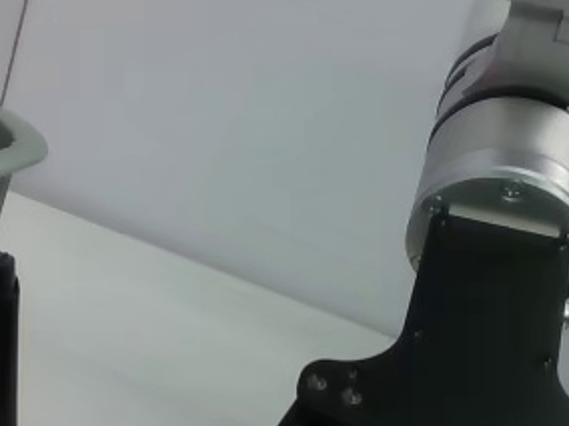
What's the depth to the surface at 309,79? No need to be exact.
0.87 m
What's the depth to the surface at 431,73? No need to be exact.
0.85 m
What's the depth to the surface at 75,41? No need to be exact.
0.90 m
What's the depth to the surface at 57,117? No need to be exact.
0.92 m
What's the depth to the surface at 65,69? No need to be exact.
0.91 m
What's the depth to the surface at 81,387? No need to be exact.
0.65 m
